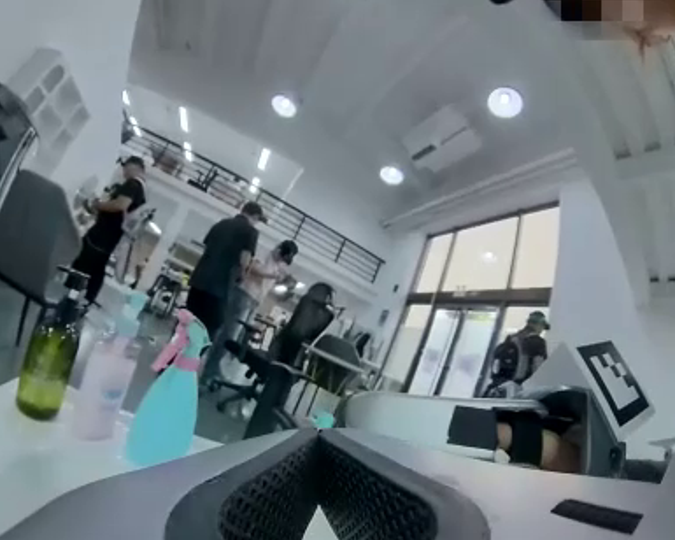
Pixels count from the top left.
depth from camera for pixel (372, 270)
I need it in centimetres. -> around 729.6 centimetres
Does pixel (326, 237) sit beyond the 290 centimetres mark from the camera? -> yes
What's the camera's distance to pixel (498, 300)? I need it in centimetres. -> around 417.0 centimetres
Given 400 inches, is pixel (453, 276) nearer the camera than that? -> yes
